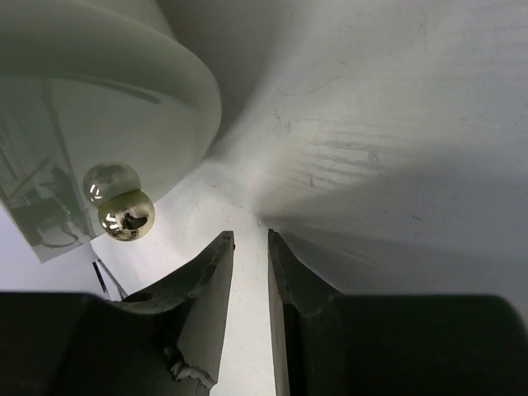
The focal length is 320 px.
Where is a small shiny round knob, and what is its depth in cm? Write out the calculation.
Pixel: (127, 216)
Edge pixels: (105, 229), (152, 205)
Apparent size = sqrt((152 - 105)^2 + (229 - 205)^2) = 53 px
Actual size: about 2.2 cm
Distance from the camera = focal length * actual size / apparent size = 320 * 2.2 / 53 = 13.3 cm
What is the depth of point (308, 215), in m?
0.128
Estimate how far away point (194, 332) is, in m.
0.078
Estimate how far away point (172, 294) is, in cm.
7.8
